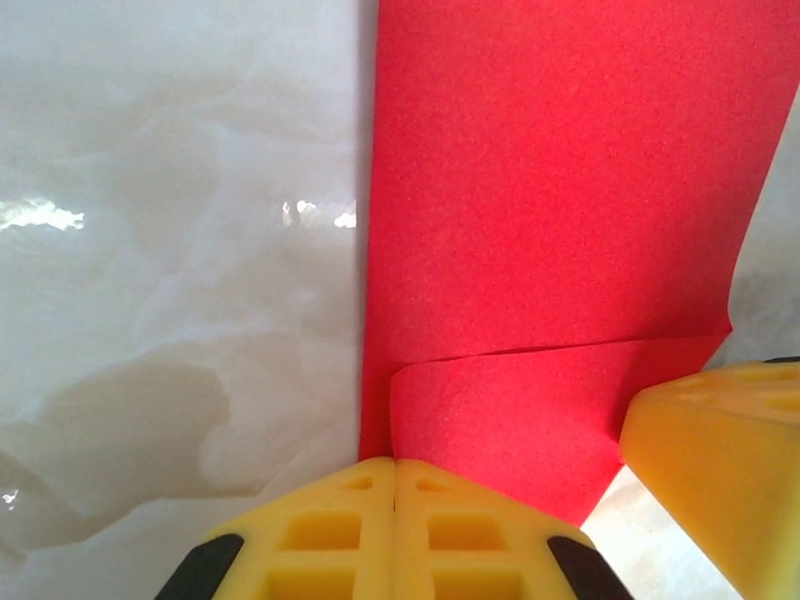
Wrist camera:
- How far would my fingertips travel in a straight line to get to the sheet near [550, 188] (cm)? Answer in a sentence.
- Right now, the sheet near [550, 188] is 6.3 cm from the gripper tips.
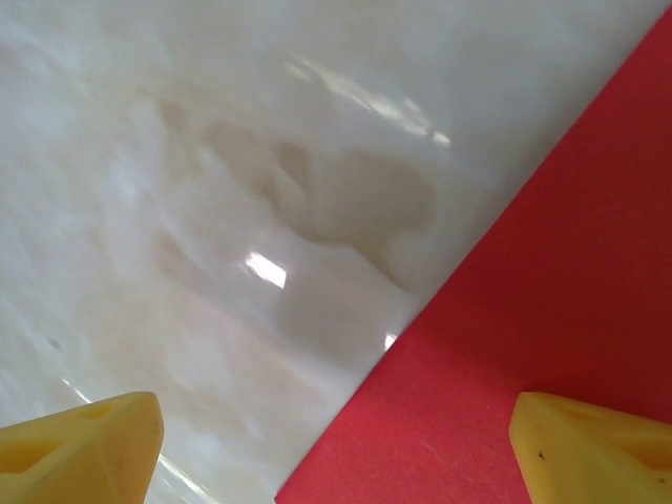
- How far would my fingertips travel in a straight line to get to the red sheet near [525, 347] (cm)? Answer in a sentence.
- Right now, the red sheet near [525, 347] is 4.3 cm from the gripper tips.
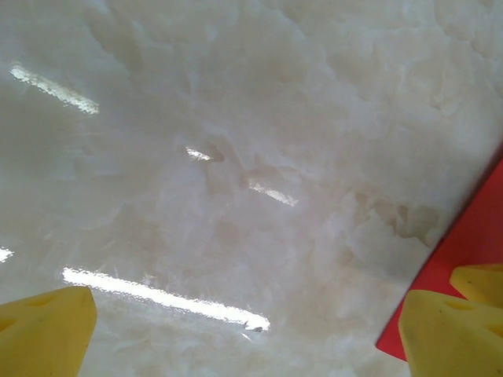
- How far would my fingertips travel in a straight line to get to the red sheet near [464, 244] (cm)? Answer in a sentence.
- Right now, the red sheet near [464, 244] is 20.4 cm from the gripper tips.
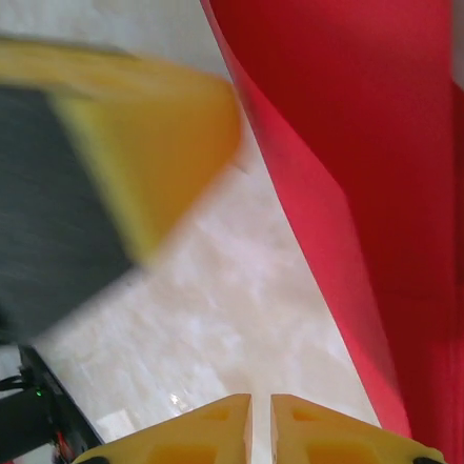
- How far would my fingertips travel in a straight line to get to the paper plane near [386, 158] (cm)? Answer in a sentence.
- Right now, the paper plane near [386, 158] is 7.4 cm from the gripper tips.
